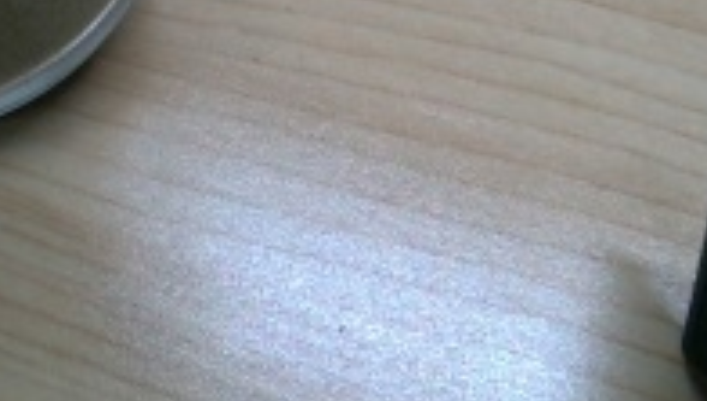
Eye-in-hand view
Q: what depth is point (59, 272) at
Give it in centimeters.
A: about 11.4cm
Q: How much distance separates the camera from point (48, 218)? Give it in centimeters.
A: about 11.7cm
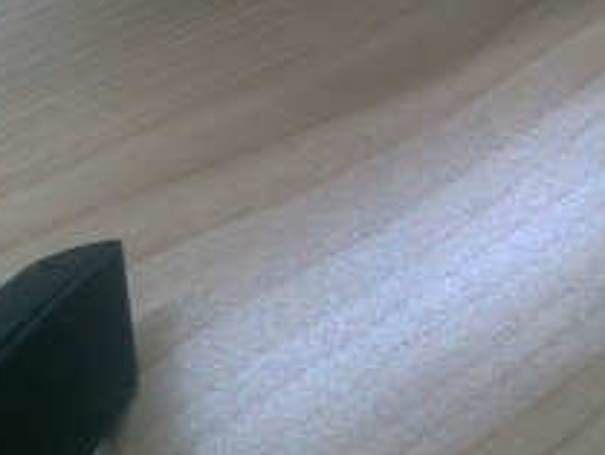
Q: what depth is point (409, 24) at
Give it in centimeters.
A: about 17.5cm
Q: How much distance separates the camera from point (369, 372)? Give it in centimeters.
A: about 12.8cm
